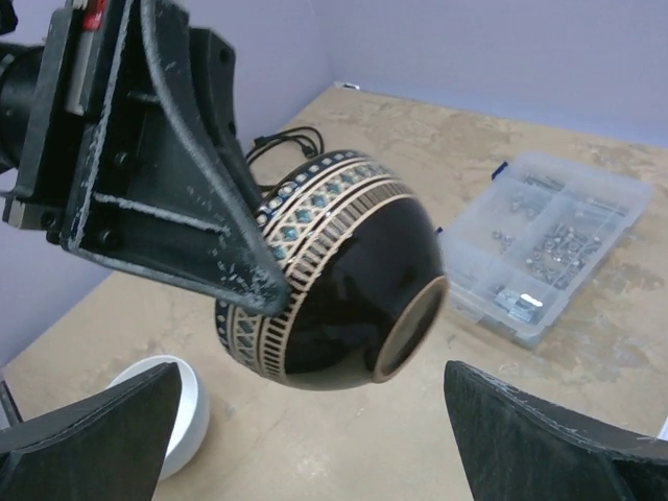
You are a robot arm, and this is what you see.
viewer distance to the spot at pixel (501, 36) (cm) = 58.1
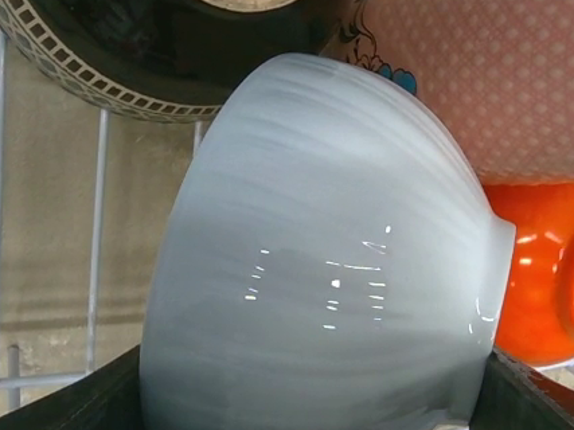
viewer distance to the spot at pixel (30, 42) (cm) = 14.9
